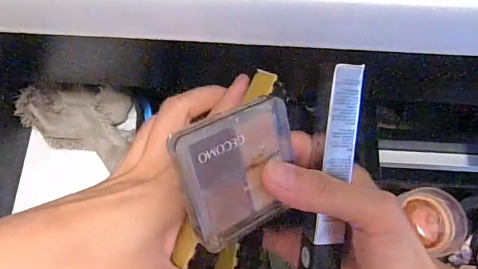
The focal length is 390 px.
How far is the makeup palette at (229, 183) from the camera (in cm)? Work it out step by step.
Edges: (184, 190), (292, 149)
Physical size ≈ 5.6 cm
Size in the image = sqrt((292 - 184)^2 + (190 - 149)^2) = 116 px
Depth = focal length * physical size / size in the image = 390 * 5.6 / 116 = 18.8 cm
